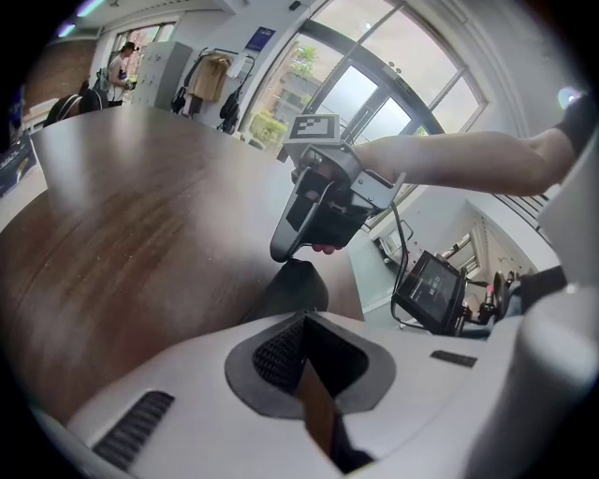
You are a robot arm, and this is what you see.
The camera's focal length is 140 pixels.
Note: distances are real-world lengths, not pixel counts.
the spot at pixel (364, 185) distance from the spot at pixel (191, 291): 0.215m
depth to the spot at pixel (356, 173): 0.139m
more distant of the spot at pixel (318, 248) / the spot at pixel (215, 330): the spot at pixel (318, 248)
the spot at pixel (215, 330) to the spot at pixel (391, 133) straight line: 3.159m
the spot at pixel (241, 199) depth from viewpoint: 0.258m
the spot at pixel (364, 185) depth estimate: 0.143m
the spot at pixel (191, 291) camera range: 0.117m
